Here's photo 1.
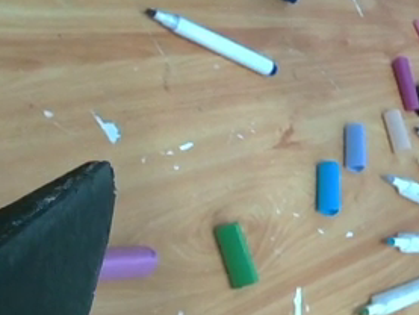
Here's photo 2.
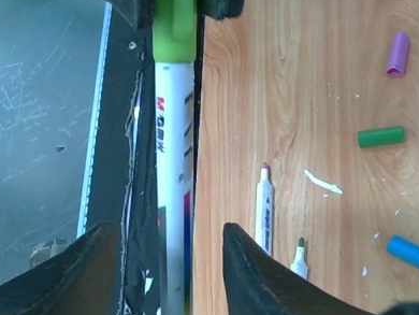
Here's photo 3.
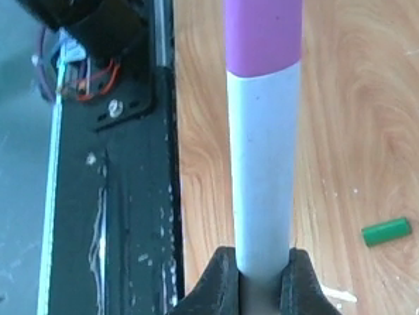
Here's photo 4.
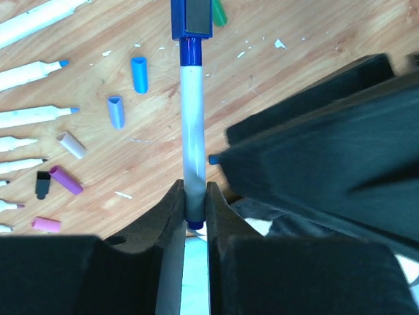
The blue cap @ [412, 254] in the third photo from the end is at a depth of 0.27 metres.
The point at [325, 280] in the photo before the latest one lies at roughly 0.36 metres from the camera.
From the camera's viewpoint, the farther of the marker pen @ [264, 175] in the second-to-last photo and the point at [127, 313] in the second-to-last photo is the point at [127, 313] in the second-to-last photo.
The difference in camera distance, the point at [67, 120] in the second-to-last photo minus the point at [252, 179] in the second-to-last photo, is 0.45 metres.
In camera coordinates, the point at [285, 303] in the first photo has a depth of 0.31 metres.
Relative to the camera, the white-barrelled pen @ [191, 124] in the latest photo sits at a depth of 0.12 metres.
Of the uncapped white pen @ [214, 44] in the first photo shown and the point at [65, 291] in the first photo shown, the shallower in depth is the point at [65, 291] in the first photo shown.
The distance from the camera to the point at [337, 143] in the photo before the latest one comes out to 0.40 metres.
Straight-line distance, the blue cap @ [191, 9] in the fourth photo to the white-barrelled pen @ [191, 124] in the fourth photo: 0.04 metres.
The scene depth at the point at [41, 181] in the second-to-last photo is 0.54 metres.
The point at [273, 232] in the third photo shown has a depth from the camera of 0.11 metres.
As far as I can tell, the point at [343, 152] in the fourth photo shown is 0.07 metres from the camera.
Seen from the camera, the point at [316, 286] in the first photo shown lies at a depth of 0.33 metres.
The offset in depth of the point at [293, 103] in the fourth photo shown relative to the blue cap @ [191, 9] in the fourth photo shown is 0.02 metres.
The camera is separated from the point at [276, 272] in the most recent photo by 0.03 metres.
